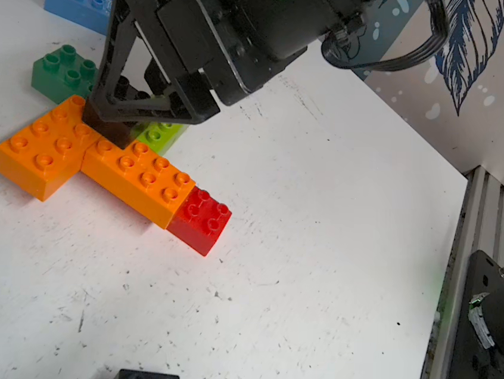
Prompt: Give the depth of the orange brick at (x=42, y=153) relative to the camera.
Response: about 8.8 inches

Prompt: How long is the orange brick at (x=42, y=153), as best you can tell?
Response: about 2.0 inches

